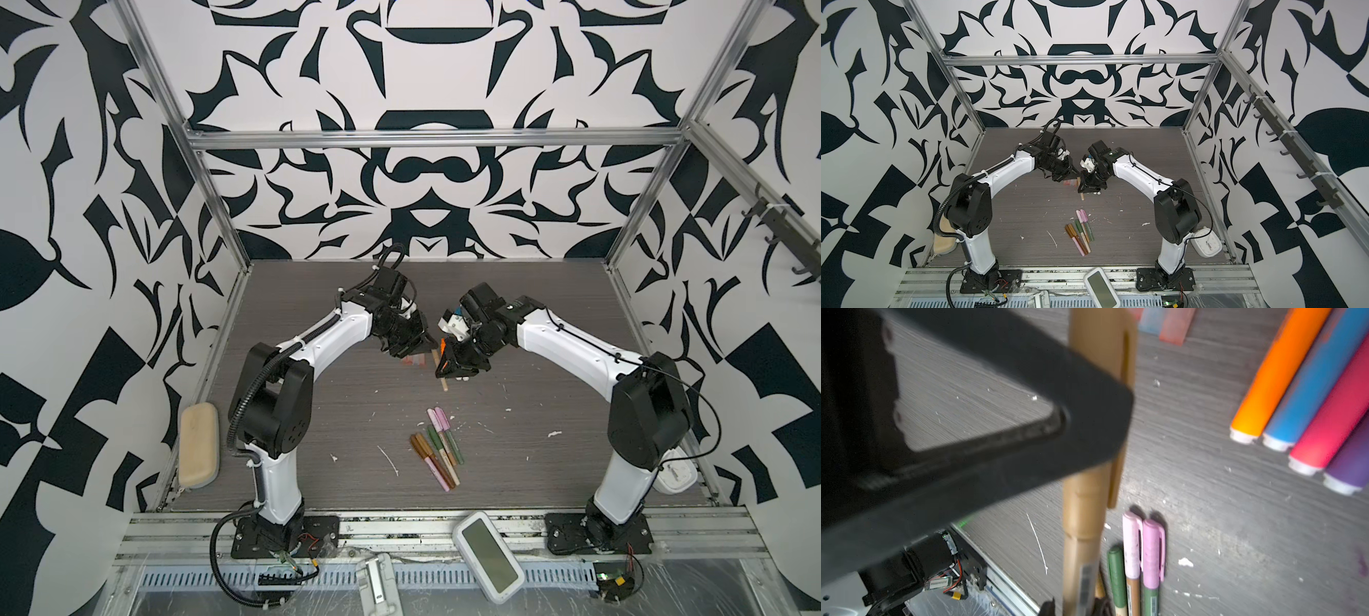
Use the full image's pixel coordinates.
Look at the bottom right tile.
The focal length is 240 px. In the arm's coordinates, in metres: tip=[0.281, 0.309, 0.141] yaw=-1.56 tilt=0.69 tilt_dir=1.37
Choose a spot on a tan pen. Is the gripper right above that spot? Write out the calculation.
Tan pen: pixel (1080, 555)
Where the gripper would land: (1072, 613)
Error right in the image ≈ 0.007 m
Error up in the image ≈ 0.031 m
Image right, in the arm's axes = (cos(yaw), sin(yaw)) = (cos(-1.56), sin(-1.56)) = (0.011, -1.000)
Image up, in the arm's axes = (-sin(yaw), cos(yaw)) = (1.000, 0.011)
Move = error right * image right + error up * image up = 0.007 * (0.011, -1.000) + 0.031 * (1.000, 0.011) = (0.031, -0.007) m
New position = tip + move = (0.281, 0.309) + (0.031, -0.007) = (0.312, 0.302) m
Length of the move = sqrt(0.031^2 + (-0.007)^2) = 0.032 m
Lined up (within 0.02 m)? 0.032 >= 0.02, so no
